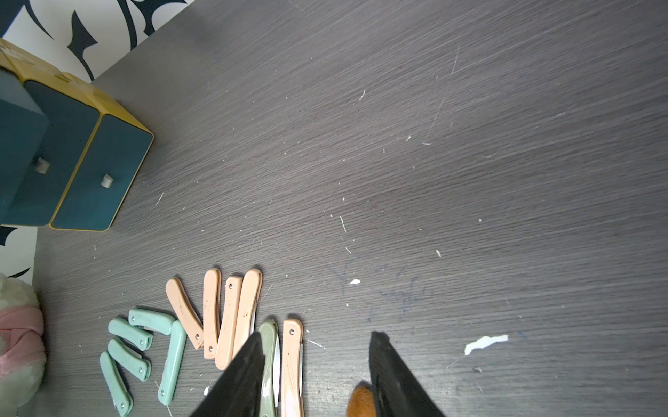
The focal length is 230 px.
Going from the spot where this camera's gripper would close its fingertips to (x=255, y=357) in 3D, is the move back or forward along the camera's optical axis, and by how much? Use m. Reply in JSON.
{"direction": "back", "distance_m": 0.018}

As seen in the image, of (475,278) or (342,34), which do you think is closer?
(475,278)

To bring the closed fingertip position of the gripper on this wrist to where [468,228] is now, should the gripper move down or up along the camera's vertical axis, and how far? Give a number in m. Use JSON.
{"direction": "up", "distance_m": 0.036}

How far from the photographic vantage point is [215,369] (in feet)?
0.962

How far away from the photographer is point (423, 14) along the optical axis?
0.246 m

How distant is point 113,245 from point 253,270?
33.2cm

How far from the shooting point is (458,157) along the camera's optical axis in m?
0.213

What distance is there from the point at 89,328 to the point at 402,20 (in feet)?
2.178

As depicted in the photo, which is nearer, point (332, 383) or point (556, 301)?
point (556, 301)

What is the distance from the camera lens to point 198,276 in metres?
0.327

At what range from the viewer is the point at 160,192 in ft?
1.275

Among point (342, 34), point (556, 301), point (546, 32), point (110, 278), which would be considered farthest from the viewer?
point (110, 278)

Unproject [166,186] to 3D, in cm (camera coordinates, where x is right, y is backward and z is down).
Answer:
(-25.7, -38.4, -3.6)

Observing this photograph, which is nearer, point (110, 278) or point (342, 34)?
point (342, 34)

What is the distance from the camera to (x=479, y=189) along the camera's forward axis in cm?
20.2

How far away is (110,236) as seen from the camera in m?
0.434

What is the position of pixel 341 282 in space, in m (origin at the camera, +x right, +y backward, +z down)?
(0.018, -0.241, 0.070)

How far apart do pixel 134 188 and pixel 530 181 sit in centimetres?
55.9

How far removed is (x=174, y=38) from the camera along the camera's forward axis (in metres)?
0.438

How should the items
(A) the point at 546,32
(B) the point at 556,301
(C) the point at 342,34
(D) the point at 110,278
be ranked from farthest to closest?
(D) the point at 110,278 > (C) the point at 342,34 > (A) the point at 546,32 > (B) the point at 556,301

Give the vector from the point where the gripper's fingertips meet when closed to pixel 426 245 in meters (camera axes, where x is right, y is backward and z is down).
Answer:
(0.094, -0.118, -0.020)

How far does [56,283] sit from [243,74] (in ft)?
1.888

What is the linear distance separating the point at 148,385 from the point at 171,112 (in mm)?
402

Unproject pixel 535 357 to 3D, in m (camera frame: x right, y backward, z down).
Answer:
(0.158, -0.172, 0.102)

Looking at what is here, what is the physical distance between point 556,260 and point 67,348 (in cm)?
74.0

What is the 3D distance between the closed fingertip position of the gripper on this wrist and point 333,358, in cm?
16.4

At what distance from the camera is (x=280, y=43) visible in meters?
0.326
